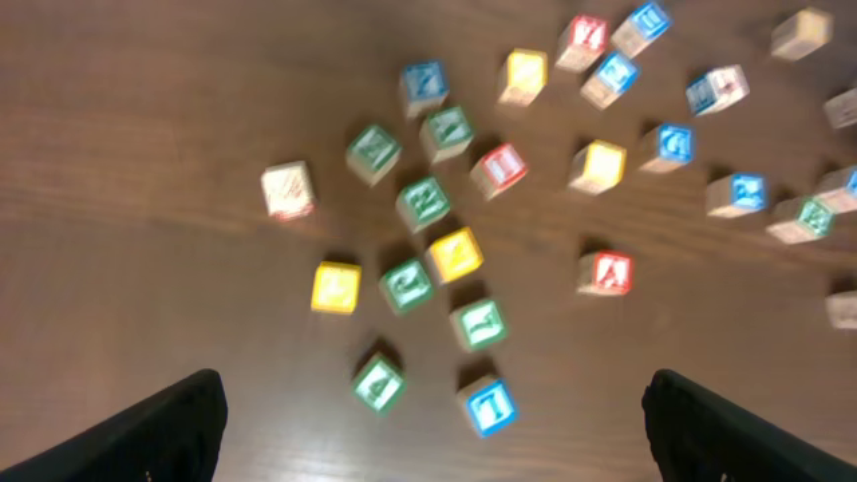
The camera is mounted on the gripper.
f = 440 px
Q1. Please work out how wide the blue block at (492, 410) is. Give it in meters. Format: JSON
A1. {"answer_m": 0.032}

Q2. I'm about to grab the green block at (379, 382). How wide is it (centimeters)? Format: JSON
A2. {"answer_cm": 3.3}

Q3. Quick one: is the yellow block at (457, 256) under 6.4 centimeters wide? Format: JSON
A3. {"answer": true}

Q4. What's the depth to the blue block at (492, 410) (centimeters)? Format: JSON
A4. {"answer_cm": 31.5}

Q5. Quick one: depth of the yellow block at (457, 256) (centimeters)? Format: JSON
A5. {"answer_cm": 32.9}

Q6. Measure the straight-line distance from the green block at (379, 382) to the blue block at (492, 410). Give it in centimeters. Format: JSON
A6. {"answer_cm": 8.4}

